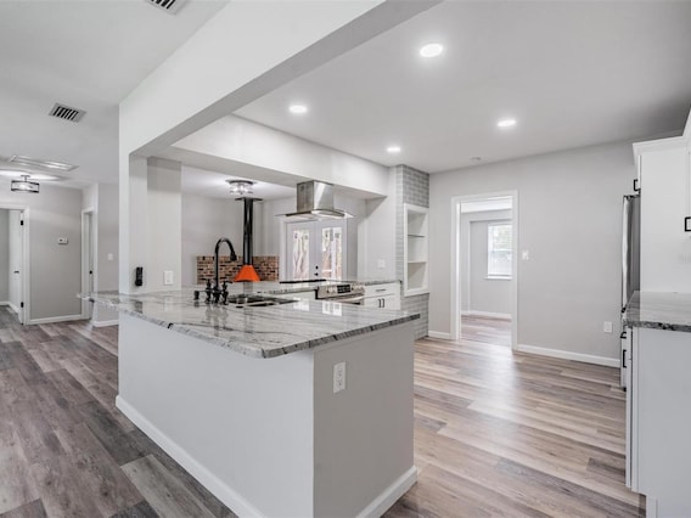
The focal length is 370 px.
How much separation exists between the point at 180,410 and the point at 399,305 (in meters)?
3.37

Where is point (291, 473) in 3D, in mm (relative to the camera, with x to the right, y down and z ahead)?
(-223, 876, 1497)

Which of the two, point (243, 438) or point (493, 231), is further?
point (493, 231)

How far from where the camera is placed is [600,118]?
137 inches

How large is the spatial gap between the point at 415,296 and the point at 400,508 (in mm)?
3750

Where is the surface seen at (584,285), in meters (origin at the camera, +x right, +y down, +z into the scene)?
(2.79, 0.30, 4.41)

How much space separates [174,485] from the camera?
194 centimetres

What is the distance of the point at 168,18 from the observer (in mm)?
1934

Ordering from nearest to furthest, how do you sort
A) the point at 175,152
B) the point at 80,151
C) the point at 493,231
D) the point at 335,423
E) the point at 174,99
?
the point at 335,423, the point at 174,99, the point at 175,152, the point at 80,151, the point at 493,231

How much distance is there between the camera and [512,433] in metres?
2.59

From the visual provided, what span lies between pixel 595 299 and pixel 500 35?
3.45m

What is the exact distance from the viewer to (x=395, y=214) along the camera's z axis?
16.9 ft

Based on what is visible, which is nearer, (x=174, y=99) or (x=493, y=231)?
(x=174, y=99)

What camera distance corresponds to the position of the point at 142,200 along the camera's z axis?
2817mm

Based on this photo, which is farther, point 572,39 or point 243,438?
point 572,39

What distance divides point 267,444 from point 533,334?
4173 mm

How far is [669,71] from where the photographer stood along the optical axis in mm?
2613

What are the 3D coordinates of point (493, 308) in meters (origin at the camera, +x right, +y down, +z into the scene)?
(3.13, 1.05, 7.95)

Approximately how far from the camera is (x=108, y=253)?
6431 millimetres

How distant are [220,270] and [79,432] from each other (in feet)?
18.7

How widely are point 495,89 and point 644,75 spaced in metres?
0.98

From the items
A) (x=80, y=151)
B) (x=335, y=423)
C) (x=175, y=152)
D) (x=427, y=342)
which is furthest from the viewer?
(x=427, y=342)

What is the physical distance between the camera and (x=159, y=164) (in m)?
3.05
